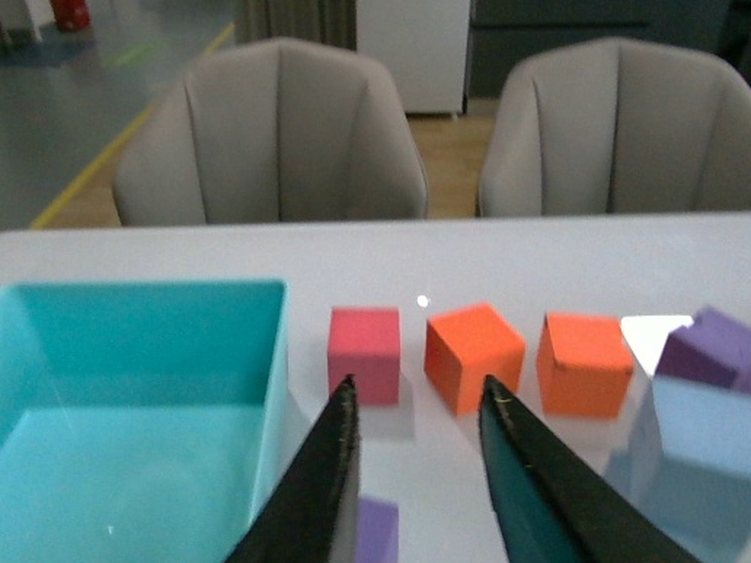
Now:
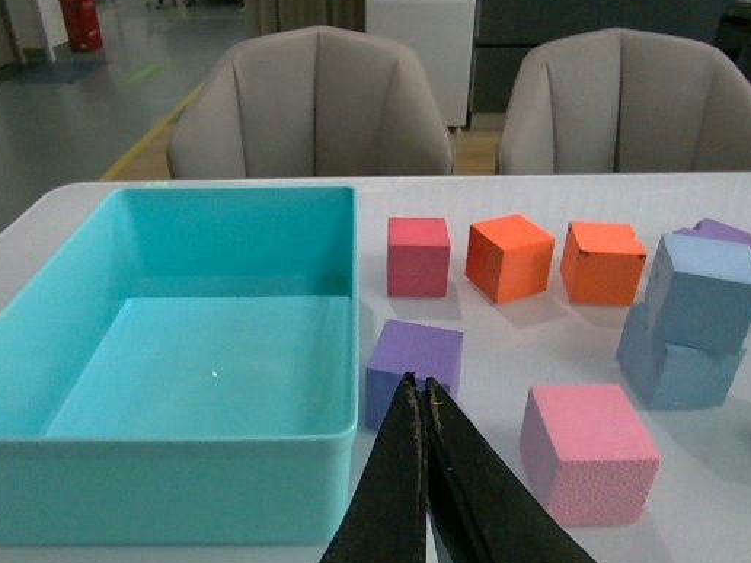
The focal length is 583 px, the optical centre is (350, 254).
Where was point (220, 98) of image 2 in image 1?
[171, 125]
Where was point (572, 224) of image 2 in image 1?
[548, 319]
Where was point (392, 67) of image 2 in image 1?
[361, 89]
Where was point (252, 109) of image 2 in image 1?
[208, 136]
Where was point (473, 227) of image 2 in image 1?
[431, 324]
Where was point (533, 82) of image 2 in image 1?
[519, 104]
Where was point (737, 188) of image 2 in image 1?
[744, 238]
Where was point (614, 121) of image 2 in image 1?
[610, 145]
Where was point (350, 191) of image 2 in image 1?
[280, 286]
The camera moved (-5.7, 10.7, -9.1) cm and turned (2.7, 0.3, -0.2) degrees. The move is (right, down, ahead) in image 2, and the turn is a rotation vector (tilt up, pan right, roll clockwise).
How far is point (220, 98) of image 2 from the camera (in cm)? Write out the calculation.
Match in image 1: (171, 125)
Lens distortion: small
With the camera's turn undone = (171, 125) rotated by (-2.7, -0.3, 0.2) degrees = (170, 153)
Disparity in y = 153 - 98 = 55 px
Pixels from centre = 153 - 254 = -101 px
Depth = (focal length * move down - pixels from centre * move ahead) / disparity = (583 * 10.7 - (-101) * (-9.1)) / 55 = (6238.1 - 919.1) / 55 = 5319 / 55 = 96.7 cm
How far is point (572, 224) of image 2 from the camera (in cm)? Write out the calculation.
Match in image 1: (548, 319)
Lens distortion: small
With the camera's turn undone = (548, 319) rotated by (-2.7, -0.3, 0.2) degrees = (546, 348)
Disparity in y = 348 - 224 = 124 px
Pixels from centre = 348 - 254 = 94 px
Depth = (focal length * move down - pixels from centre * move ahead) / disparity = (583 * 10.7 - 94 * (-9.1)) / 124 = (6238.1 - (-855.4)) / 124 = 7093.5 / 124 = 57.2 cm
